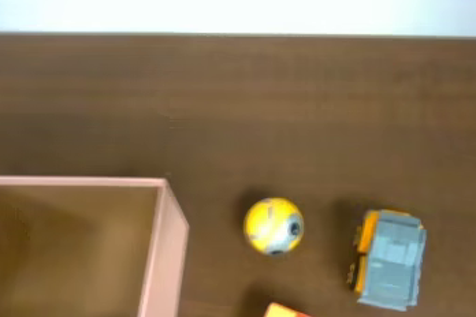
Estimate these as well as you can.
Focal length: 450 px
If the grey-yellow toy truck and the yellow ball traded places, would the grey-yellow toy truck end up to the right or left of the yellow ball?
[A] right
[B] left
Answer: [B]
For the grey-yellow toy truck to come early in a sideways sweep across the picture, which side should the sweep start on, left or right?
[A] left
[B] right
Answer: [B]
